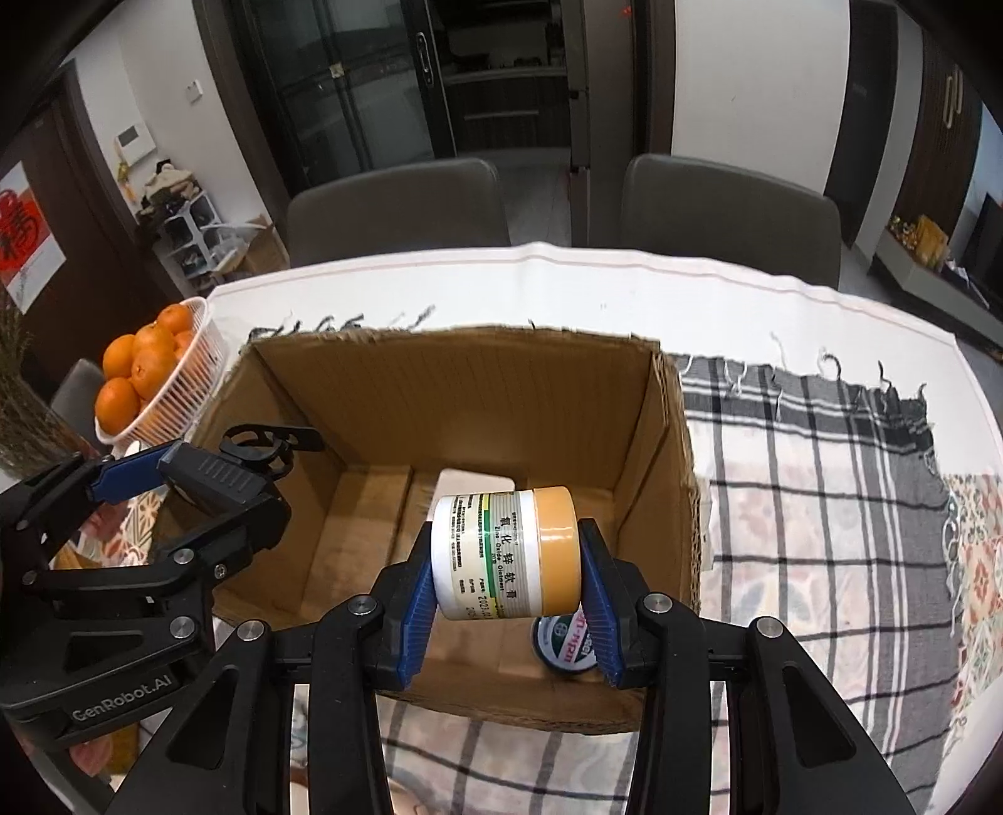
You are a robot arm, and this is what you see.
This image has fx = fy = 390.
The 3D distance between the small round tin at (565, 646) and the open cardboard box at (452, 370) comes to 16.5 centimeters.
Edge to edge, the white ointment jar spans 3.8 centimeters.
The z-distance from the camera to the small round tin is 19.6 centimeters.
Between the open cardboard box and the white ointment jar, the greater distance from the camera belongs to the open cardboard box.
